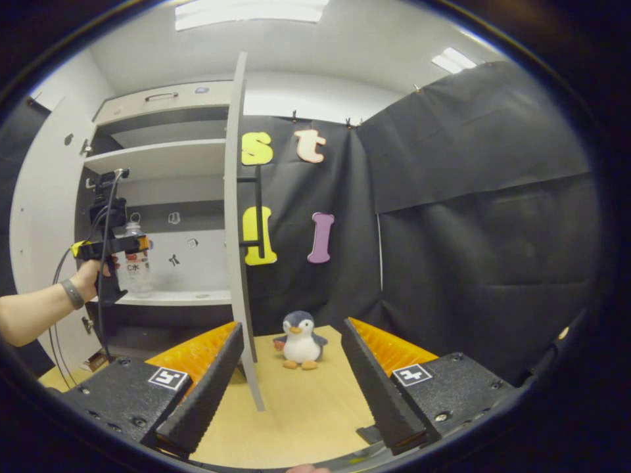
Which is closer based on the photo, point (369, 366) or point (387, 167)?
point (369, 366)

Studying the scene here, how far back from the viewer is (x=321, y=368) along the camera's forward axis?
0.644m

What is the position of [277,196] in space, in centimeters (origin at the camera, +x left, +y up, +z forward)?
(18.3, 22.0, 99.4)

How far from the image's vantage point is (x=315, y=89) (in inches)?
50.77

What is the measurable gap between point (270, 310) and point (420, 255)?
0.813 meters

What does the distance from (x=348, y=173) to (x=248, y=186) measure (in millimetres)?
575

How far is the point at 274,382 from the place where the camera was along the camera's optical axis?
54.5 centimetres

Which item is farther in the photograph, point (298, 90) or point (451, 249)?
point (298, 90)

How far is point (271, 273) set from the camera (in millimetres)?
983

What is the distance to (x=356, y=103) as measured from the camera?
1402 millimetres

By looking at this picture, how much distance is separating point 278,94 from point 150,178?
112.6cm

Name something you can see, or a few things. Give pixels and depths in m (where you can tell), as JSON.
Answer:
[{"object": "light wooden desk", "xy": [304, 414]}, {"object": "plush penguin", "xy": [299, 339], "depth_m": 0.656}]

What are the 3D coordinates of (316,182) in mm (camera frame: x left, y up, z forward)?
(-11, 325, 1098)

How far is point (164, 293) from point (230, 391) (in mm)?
427

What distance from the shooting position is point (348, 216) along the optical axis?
1.149 meters

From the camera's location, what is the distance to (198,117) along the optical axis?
0.492 metres

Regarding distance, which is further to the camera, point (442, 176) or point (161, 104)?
point (442, 176)

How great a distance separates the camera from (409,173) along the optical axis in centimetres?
94.8
